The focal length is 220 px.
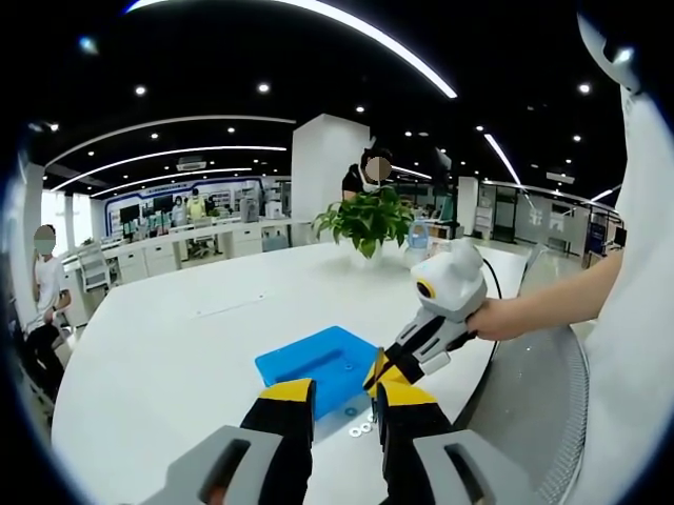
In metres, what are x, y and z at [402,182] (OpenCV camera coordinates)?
(1.268, -2.197, 4.949)

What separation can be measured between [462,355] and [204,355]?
51.9cm

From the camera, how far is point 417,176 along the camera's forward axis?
4.846 metres

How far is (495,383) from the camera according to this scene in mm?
289

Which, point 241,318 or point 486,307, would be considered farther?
point 241,318

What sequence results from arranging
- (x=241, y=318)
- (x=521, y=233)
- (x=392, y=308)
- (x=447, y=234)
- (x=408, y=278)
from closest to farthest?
(x=241, y=318)
(x=392, y=308)
(x=408, y=278)
(x=447, y=234)
(x=521, y=233)

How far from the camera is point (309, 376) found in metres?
0.335

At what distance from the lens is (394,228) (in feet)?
2.639

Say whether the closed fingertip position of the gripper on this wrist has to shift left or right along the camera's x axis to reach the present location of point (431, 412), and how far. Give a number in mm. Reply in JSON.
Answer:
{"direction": "right", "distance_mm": 28}

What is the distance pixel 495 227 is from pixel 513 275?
17.436ft

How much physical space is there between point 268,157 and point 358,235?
17.932ft

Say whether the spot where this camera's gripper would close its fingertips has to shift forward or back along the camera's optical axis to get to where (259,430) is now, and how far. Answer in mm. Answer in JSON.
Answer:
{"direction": "back", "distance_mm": 59}

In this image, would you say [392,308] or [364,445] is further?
[392,308]

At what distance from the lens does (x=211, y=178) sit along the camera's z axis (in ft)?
15.327

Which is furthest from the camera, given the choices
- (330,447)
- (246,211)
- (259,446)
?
(246,211)

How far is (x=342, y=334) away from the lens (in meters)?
0.388

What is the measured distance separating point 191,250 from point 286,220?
2.856m

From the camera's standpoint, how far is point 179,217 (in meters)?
4.066

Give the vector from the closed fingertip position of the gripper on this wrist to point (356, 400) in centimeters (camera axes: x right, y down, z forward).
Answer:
(0.6, 13.1, 17.7)

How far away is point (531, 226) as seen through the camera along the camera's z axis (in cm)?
426.9

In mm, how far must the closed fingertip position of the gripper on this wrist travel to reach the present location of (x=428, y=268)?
151

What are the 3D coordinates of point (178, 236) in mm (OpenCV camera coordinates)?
(-2189, -474, 2177)

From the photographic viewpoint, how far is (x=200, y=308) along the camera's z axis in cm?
53.1

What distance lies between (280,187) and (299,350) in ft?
19.361

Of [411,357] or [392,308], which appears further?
[392,308]

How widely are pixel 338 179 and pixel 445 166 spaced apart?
1.831m

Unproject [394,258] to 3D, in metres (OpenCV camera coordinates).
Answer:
(0.221, -0.075, 1.096)
